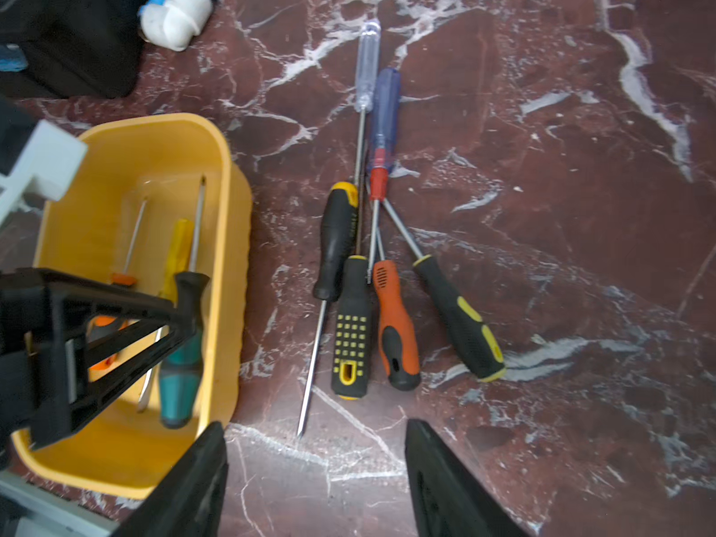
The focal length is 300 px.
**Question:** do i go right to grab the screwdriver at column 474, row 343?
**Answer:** Yes.

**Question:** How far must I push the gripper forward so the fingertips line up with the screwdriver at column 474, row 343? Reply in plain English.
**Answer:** The axial distance from the jaws to the screwdriver at column 474, row 343 is 8.9 cm.

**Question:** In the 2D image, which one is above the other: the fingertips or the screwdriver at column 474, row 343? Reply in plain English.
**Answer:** The screwdriver at column 474, row 343 appears above the fingertips in the 2D image.

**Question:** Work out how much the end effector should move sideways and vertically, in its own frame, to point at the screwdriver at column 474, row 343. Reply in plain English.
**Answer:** Aligning the claw with the screwdriver at column 474, row 343 in the gripper frame takes 10.1 cm right and 4.0 cm down.

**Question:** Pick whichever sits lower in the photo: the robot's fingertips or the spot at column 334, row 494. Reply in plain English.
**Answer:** The spot at column 334, row 494 is lower in the photo.

